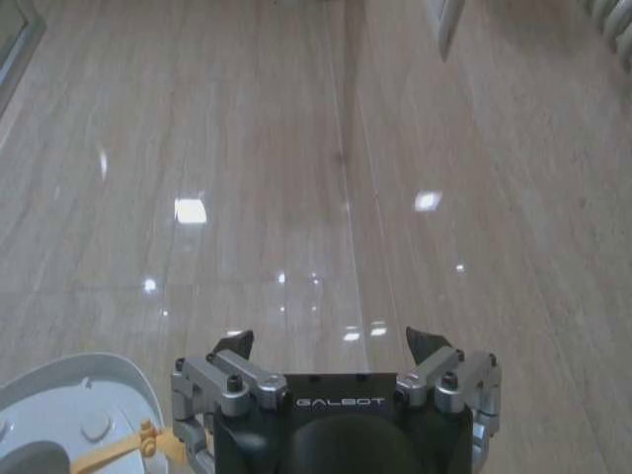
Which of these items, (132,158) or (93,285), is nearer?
(93,285)

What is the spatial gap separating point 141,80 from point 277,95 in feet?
1.519

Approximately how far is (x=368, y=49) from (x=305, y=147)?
1.211 feet

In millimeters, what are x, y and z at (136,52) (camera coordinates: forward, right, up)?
(1111, -652, 508)

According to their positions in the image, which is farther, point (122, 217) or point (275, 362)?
point (122, 217)

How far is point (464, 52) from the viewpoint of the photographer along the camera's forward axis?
29.9cm

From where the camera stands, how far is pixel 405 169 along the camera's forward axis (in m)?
0.461

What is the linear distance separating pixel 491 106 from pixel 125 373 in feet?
1.695

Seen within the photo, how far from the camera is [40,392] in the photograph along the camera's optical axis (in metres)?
0.424

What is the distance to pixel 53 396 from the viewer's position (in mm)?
415

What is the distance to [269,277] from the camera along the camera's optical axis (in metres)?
0.798

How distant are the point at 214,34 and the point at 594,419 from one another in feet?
4.331

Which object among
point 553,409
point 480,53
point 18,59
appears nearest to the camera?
point 553,409

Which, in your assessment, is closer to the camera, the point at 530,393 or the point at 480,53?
the point at 530,393

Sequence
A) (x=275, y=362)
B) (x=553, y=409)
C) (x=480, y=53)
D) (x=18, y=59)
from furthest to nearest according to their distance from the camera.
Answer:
(x=18, y=59) > (x=275, y=362) > (x=480, y=53) > (x=553, y=409)

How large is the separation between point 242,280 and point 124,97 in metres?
0.664

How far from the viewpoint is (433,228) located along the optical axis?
377 millimetres

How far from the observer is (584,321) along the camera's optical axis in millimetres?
182

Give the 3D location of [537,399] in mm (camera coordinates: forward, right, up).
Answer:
(217, 149, -80)

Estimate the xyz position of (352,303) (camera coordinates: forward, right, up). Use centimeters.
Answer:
(77.9, 7.6, -10.9)

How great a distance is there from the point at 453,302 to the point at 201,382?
272 millimetres

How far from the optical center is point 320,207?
890mm

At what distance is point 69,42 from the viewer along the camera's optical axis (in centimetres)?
111.6
